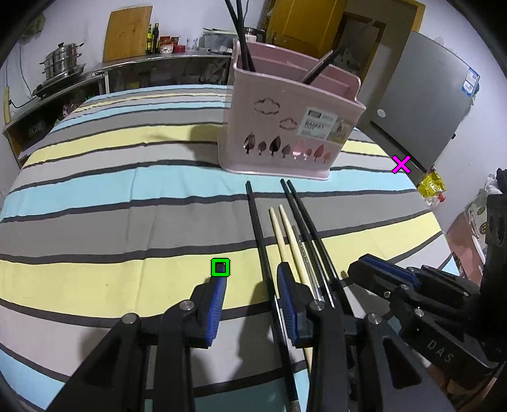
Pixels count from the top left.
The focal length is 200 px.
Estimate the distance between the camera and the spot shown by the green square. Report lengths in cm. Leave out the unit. 11.3
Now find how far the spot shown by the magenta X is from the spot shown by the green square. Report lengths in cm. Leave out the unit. 123.8
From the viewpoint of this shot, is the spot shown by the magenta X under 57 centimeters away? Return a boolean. false
